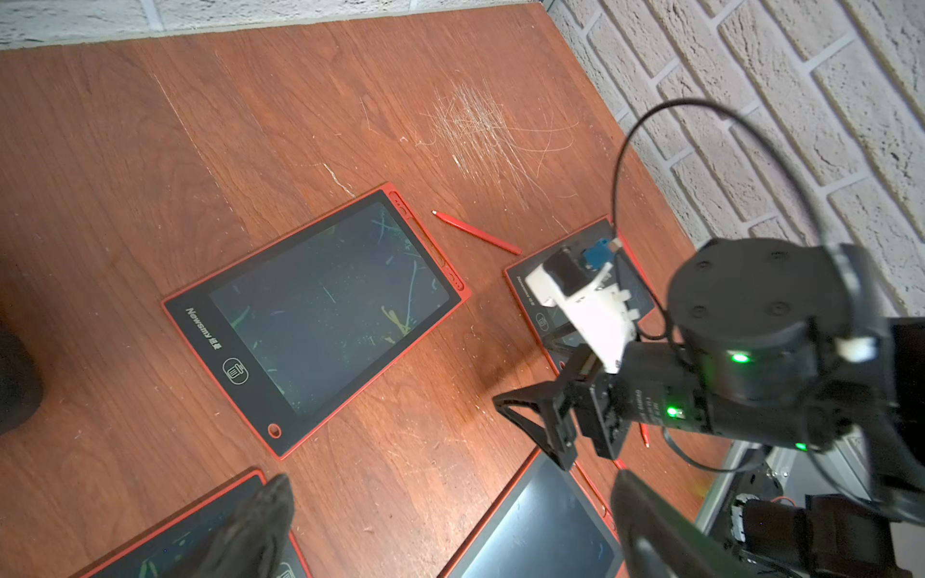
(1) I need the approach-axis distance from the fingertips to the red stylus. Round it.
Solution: 30cm
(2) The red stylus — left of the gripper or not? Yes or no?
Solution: No
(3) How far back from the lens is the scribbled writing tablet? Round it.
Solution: 28cm
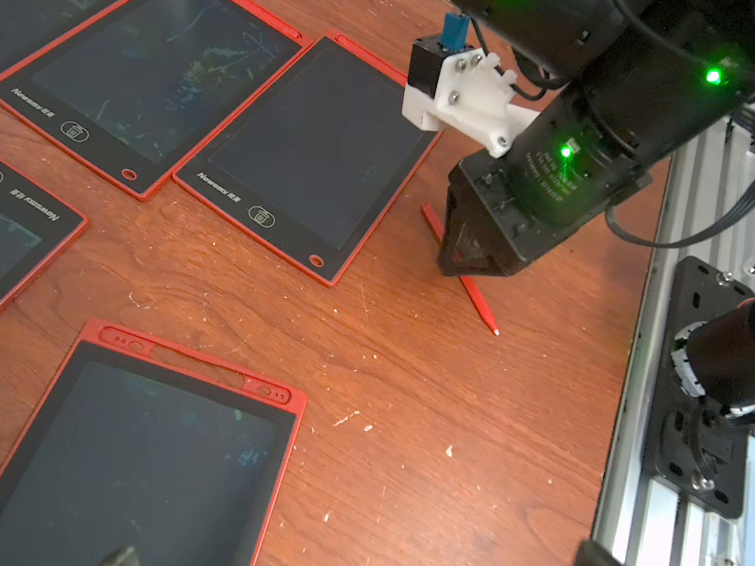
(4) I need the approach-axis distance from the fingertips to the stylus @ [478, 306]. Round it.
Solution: 23cm
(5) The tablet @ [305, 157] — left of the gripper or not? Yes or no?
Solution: Yes
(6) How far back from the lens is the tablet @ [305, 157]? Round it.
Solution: 35cm
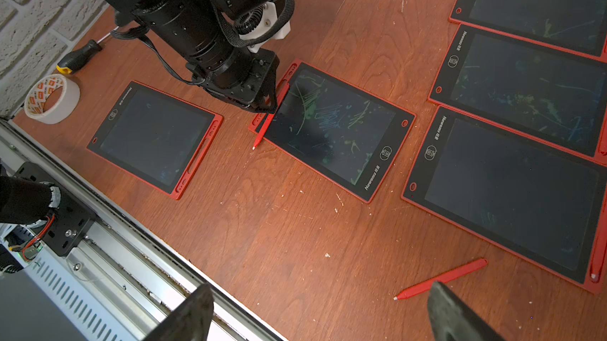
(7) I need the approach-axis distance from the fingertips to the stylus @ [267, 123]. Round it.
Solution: 30cm
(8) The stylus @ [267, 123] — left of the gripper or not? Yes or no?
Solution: Yes
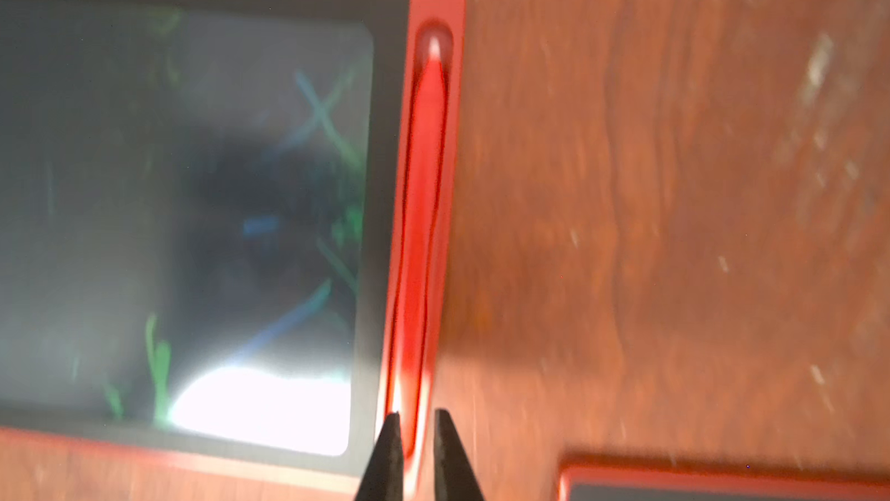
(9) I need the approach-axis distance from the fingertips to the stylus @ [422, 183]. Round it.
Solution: 4cm
